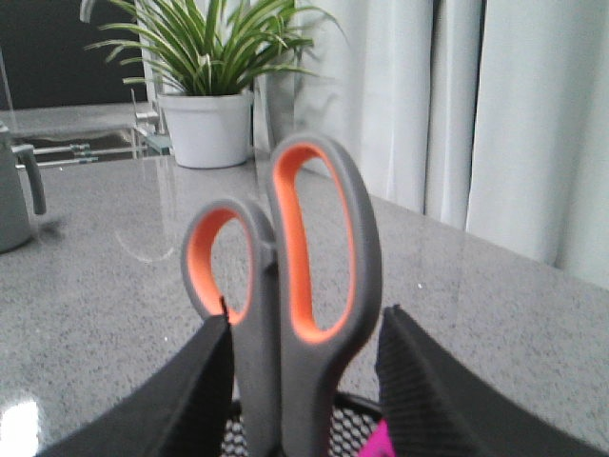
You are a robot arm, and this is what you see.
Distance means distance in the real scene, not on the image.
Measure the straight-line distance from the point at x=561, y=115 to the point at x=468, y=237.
16.2 centimetres.
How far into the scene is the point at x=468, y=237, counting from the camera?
54.5 centimetres.
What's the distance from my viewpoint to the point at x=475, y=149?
52.6 centimetres.
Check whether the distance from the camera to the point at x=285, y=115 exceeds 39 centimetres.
Yes.
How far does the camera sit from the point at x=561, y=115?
45.3 centimetres.
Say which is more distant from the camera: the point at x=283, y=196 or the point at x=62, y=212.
The point at x=62, y=212.
